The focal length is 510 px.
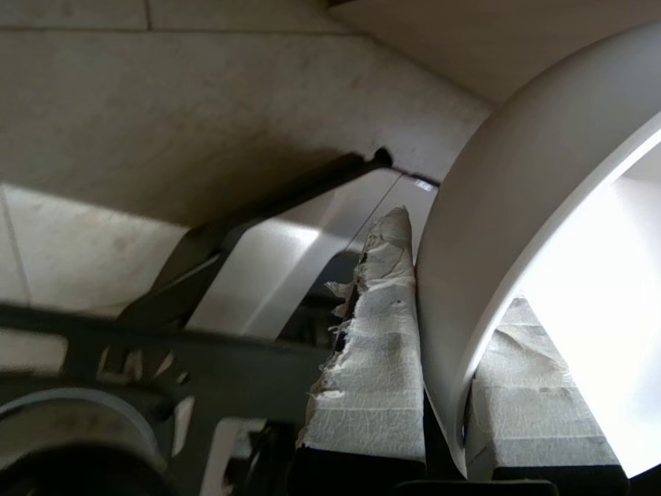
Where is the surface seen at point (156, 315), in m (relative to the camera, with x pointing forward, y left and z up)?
(0.525, 0.170, -0.066)

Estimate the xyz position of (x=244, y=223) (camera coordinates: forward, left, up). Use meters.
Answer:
(0.533, 0.085, 0.025)

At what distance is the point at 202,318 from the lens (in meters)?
0.536

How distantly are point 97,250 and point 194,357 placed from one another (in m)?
0.462

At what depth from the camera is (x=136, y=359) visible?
28.3 cm

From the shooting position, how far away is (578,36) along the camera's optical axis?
41.5 cm

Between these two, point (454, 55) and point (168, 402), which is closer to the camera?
point (168, 402)

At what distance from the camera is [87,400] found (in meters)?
0.249

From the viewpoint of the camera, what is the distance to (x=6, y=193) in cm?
64.8

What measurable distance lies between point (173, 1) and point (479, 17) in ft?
1.162

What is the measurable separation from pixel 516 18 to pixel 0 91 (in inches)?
21.48

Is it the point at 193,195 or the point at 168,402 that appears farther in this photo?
the point at 193,195

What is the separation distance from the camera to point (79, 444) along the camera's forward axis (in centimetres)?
20.0

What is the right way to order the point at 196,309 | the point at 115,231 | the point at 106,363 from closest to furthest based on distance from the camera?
the point at 106,363 → the point at 196,309 → the point at 115,231

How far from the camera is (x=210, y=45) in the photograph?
642 mm

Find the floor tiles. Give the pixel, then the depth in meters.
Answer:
[78, 127], 0.639 meters

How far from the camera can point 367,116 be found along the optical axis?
0.744m

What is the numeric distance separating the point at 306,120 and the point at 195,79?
149 millimetres
